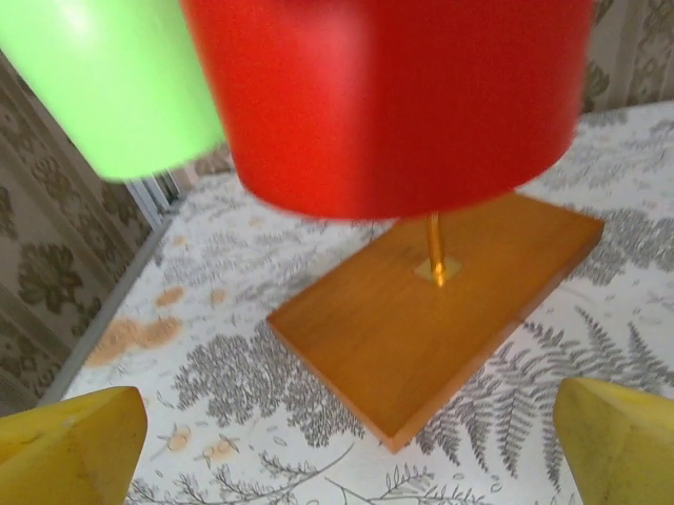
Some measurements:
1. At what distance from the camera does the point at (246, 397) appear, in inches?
I'd estimate 10 inches.
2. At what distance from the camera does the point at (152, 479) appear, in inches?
I'd estimate 9 inches.
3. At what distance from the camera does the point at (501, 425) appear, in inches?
I'd estimate 8 inches.
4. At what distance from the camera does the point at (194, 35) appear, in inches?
I'd estimate 3 inches.
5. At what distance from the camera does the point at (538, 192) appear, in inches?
I'd estimate 14 inches.
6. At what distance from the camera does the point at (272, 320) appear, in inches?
I'd estimate 11 inches.
